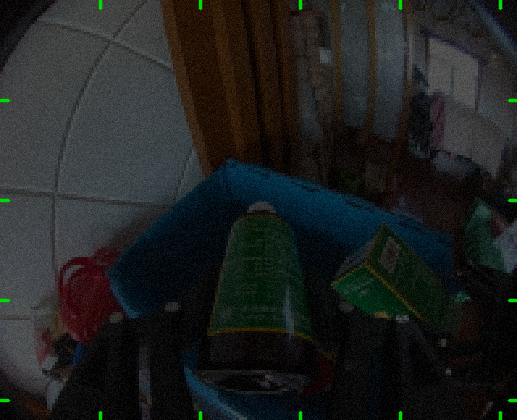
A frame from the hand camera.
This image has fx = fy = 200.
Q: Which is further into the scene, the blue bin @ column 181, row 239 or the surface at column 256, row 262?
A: the blue bin @ column 181, row 239
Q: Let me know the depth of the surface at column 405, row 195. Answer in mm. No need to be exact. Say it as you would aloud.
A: one thousand seven hundred four millimetres
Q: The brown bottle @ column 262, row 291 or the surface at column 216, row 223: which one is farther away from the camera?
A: the surface at column 216, row 223
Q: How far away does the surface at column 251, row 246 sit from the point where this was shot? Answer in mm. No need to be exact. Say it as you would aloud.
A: one hundred two millimetres
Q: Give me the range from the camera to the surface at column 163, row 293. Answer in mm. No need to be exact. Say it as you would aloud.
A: four hundred twenty-five millimetres
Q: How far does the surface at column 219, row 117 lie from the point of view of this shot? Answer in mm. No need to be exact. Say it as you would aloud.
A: five hundred twenty-six millimetres
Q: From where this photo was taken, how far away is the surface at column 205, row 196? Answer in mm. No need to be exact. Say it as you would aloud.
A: four hundred seventy millimetres
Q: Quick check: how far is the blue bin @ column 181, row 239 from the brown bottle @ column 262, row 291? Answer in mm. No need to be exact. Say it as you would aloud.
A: four hundred seven millimetres
